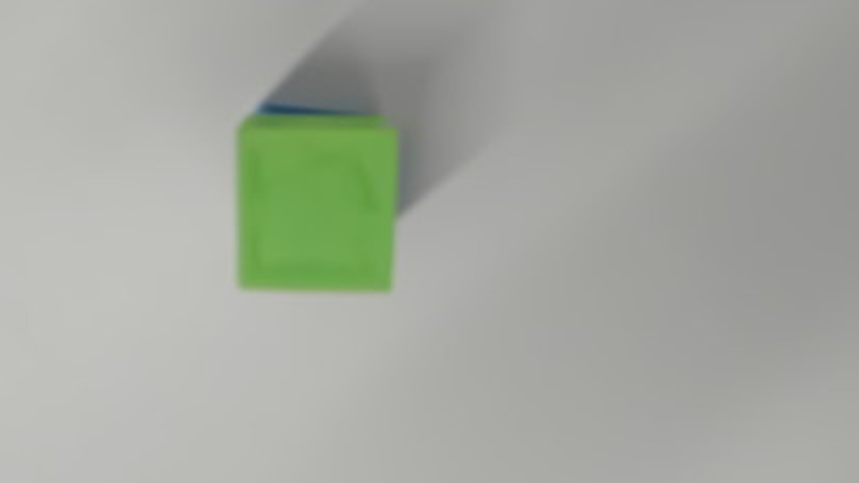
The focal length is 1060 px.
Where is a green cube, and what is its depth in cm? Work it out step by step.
Pixel: (316, 171)
Endpoints: (241, 200), (396, 203)
Apparent span = sqrt((396 - 241)**2 + (203 - 200)**2) = 155 px
Actual span ~ 5.2 cm
Distance from the camera = focal length * actual span / apparent span = 1060 * 5.2 / 155 = 35.6 cm
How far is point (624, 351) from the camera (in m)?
0.479
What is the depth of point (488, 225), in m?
0.462
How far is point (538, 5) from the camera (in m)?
0.434
